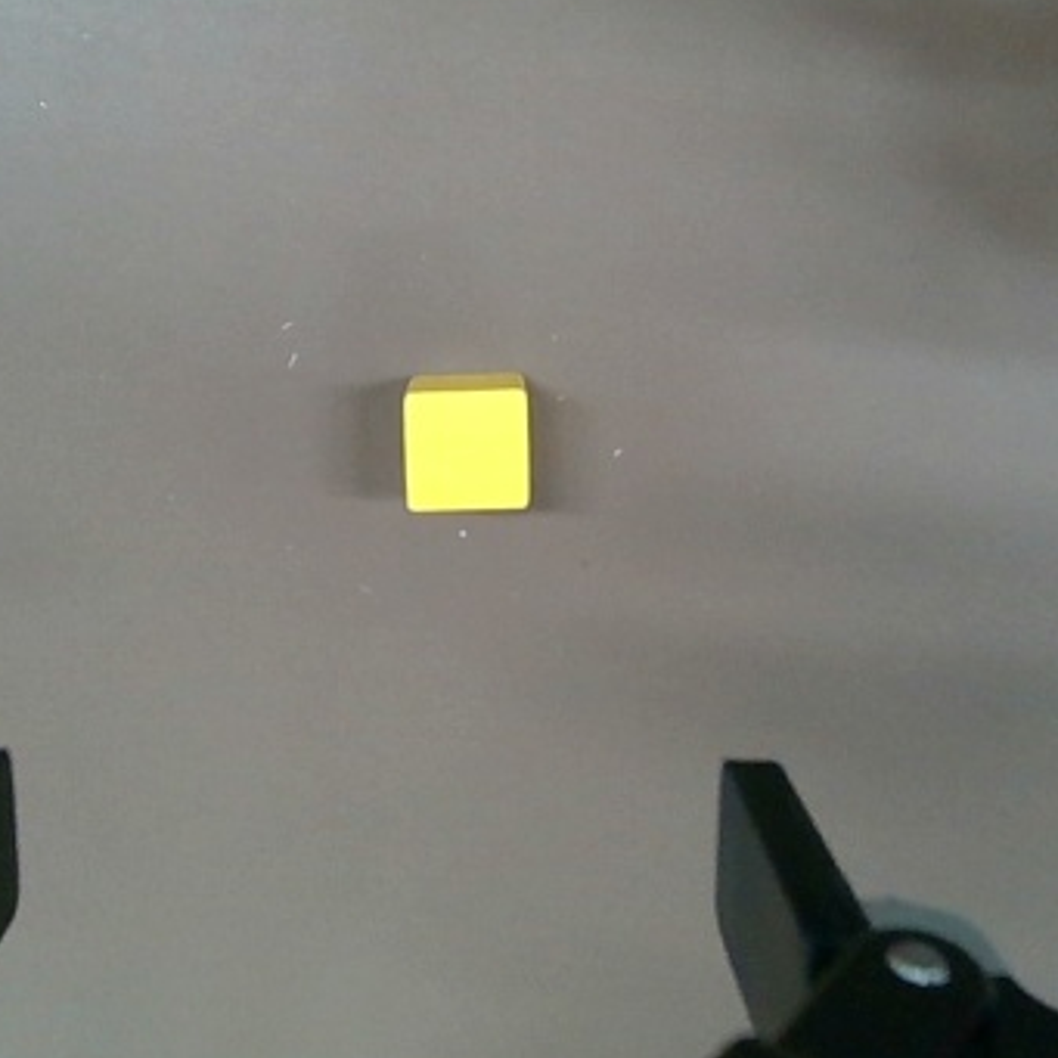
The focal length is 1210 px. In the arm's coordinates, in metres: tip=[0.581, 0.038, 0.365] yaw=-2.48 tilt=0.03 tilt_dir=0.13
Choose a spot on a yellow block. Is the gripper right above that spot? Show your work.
Yellow block: at (466, 445)
Going straight down, the gripper lands at: (447, 421)
Offset right in the picture: about 0.008 m
Offset up in the picture: about -0.010 m
Picture right, in the arm's axes = (cos(yaw), sin(yaw)) = (cos(-2.48), sin(-2.48)) = (-0.789, -0.614)
Picture up, in the arm's axes = (-sin(yaw), cos(yaw)) = (0.614, -0.789)
Move = offset right * picture right + offset up * picture up = 0.008 * (-0.789, -0.614) + (-0.010) * (0.614, -0.789) = (-0.012, 0.003) m
Goal = tip + move = (0.581, 0.038) + (-0.012, 0.003) = (0.569, 0.041) m
Length of the move = sqrt((-0.012)^2 + 0.003^2) = 0.012 m
Lined up (within 0.02 m)? 0.012 < 0.02, so yes
